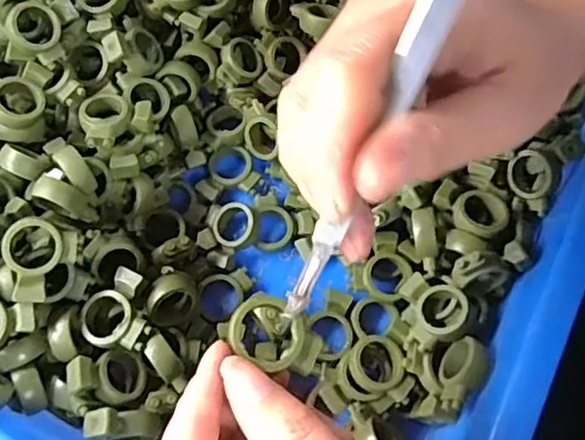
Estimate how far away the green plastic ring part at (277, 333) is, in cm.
21.2
